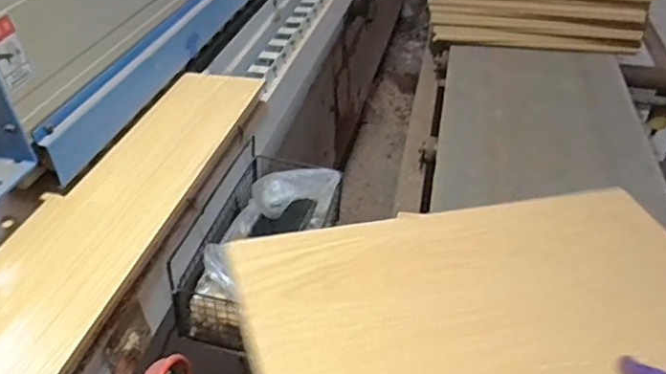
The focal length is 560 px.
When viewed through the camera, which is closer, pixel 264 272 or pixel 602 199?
pixel 264 272

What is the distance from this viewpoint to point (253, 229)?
2.483ft

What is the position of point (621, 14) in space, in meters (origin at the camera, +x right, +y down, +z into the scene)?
(0.728, -0.434, 1.390)

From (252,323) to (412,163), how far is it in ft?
2.466

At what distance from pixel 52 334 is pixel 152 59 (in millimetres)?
386

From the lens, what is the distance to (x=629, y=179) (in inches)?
41.04

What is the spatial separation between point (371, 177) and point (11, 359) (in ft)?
5.691

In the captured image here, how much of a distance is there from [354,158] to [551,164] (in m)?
1.184

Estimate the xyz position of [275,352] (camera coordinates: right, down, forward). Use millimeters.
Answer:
(-44, 127, 428)

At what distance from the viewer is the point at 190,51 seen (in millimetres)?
824

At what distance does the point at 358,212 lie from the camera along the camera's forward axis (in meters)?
2.036

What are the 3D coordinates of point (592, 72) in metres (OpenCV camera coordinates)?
(0.668, -0.295, 1.419)

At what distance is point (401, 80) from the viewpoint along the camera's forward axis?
109.36 inches

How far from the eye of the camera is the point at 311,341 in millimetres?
444

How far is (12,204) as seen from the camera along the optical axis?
0.579 meters

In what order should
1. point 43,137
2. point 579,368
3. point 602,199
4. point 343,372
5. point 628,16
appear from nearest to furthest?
point 343,372
point 579,368
point 43,137
point 602,199
point 628,16

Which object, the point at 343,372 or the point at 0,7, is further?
the point at 0,7

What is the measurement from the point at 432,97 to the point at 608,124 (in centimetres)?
41.9

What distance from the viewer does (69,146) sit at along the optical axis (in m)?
0.585

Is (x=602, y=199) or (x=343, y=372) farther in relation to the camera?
(x=602, y=199)

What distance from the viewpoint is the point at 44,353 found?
44.6 cm

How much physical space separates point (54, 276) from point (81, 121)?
176 millimetres

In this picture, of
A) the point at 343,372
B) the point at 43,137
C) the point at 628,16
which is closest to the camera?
the point at 343,372
